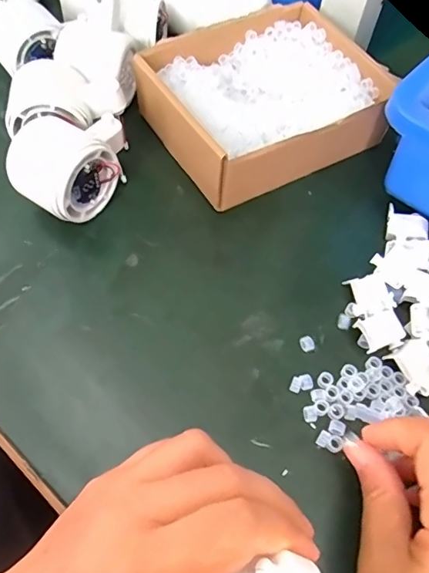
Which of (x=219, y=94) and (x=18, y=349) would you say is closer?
(x=18, y=349)

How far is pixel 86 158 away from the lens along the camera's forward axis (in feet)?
1.013

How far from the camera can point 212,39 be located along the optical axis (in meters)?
0.401

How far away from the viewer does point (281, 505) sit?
0.632 ft

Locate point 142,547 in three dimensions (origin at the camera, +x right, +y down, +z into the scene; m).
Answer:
(-0.025, 0.091, 0.168)

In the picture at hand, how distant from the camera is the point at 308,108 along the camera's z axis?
397mm

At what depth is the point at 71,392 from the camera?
27.8 cm

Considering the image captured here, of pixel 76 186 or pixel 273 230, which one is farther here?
pixel 273 230

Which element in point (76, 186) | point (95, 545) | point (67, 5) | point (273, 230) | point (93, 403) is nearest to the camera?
point (95, 545)

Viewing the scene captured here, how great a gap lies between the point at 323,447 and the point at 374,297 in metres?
0.106

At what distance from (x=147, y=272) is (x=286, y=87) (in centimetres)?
20.9

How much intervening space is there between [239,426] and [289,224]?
15.8 cm

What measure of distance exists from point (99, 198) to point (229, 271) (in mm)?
106

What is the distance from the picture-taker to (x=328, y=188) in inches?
15.14

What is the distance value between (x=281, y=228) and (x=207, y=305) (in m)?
0.087

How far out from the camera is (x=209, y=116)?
0.370 meters

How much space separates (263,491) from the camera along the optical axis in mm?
192

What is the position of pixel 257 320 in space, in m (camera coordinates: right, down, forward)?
(0.028, 0.022, 0.314)

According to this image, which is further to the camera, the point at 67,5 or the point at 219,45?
the point at 67,5

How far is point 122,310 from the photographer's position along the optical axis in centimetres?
30.9

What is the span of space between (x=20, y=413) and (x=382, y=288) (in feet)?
0.772

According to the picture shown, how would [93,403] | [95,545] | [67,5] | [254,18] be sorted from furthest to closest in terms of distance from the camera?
[67,5]
[254,18]
[93,403]
[95,545]

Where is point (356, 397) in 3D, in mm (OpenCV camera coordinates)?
(84, 66, 285)
